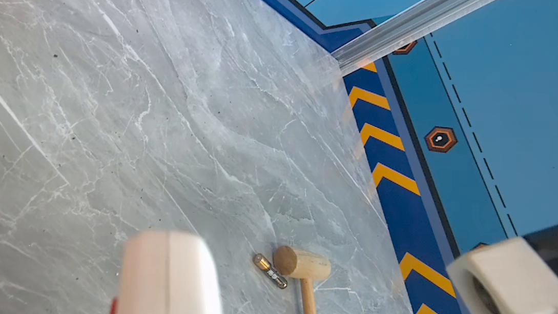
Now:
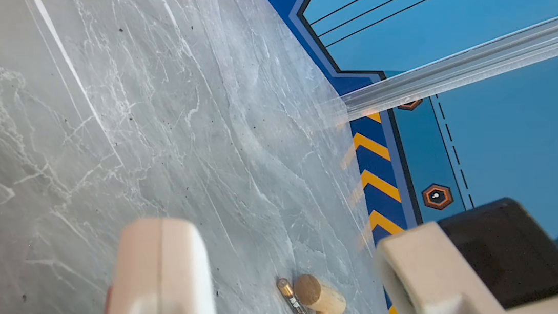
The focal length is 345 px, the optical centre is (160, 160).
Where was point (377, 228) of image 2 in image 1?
[383, 181]
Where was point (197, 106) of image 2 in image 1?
[148, 108]
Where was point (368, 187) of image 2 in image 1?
[369, 140]
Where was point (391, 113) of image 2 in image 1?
[386, 60]
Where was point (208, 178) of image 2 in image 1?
[166, 174]
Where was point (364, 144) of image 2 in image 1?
[362, 97]
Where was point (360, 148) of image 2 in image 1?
[358, 102]
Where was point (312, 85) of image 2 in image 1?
[291, 51]
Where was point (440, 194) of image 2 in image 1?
[443, 137]
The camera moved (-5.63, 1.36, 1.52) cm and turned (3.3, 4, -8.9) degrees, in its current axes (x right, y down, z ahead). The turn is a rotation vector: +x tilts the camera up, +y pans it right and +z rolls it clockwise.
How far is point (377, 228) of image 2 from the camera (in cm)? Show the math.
In image 1: (383, 181)
Lens distortion: small
Corrected for the turn = (383, 181) rotated by (-3.3, -4, 8.9) degrees = (345, 231)
Shift in x = 345 − 377 = -32 px
Pixels from centre = 345 − 160 = 185 px
Depth = (focal length × move right − pixels from centre × move ahead) / shift = (345 × (-5.63) − 185 × 1.52) / (-32) = (-1942.35 − 281.2) / (-32) = -2223.55 / (-32) = 69.5 cm
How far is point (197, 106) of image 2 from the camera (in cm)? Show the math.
In image 1: (148, 108)
Lens distortion: small
Corrected for the turn = (148, 108) rotated by (-3.3, -4, 8.9) degrees = (131, 125)
Shift in x = 131 − 197 = -66 px
Pixels from centre = 131 − 160 = -29 px
Depth = (focal length × move right − pixels from centre × move ahead) / shift = (345 × (-5.63) − (-29) × 1.52) / (-66) = (-1942.35 − (-44.08)) / (-66) = -1898.27 / (-66) = 28.8 cm
